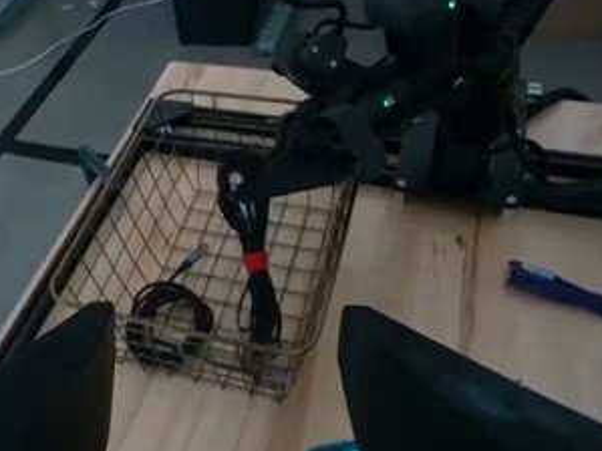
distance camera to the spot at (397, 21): 49.1cm.
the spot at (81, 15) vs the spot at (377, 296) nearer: The spot at (377, 296).
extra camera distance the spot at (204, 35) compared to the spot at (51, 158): 44.5cm.
